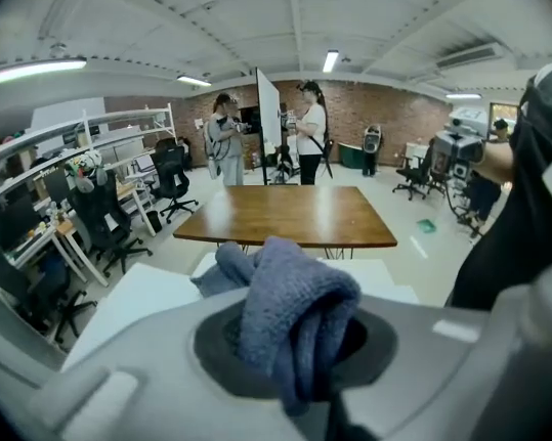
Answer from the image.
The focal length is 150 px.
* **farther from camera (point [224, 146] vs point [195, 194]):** point [195, 194]
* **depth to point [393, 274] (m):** 1.14
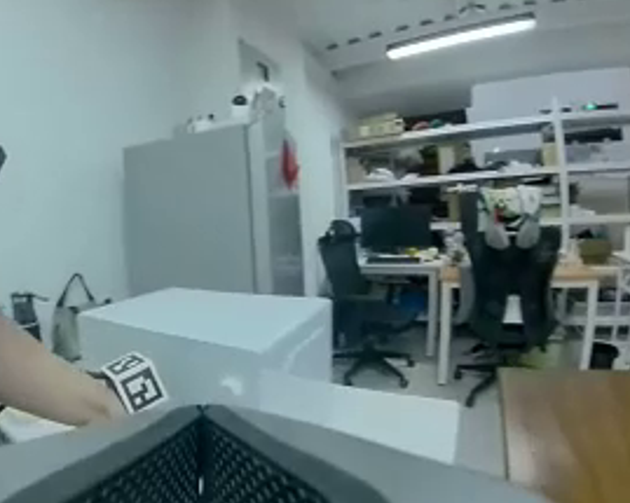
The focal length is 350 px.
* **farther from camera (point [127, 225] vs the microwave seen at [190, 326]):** point [127, 225]
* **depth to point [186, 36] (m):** 1.62
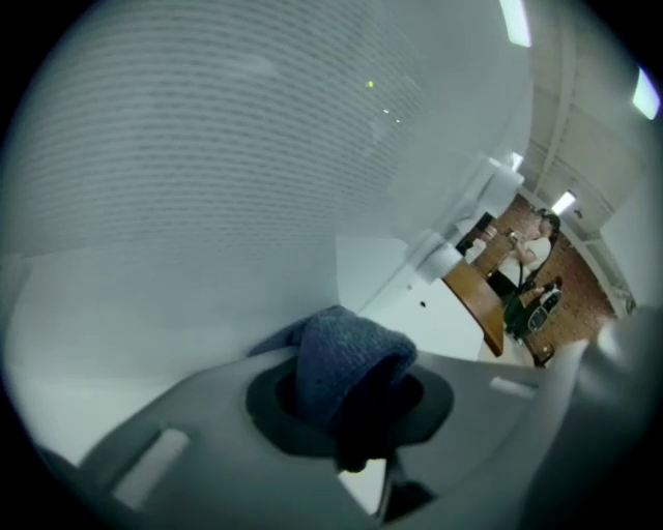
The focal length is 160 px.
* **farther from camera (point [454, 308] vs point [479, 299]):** point [479, 299]
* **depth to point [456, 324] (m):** 0.26
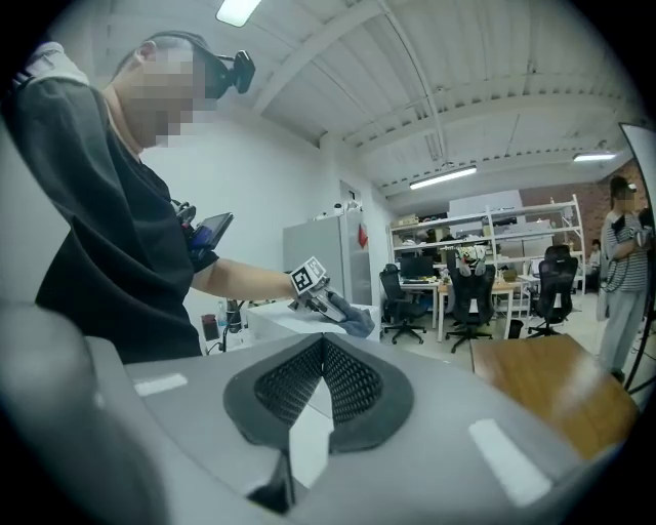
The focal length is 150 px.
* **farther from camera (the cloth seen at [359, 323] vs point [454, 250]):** point [454, 250]
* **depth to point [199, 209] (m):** 0.86
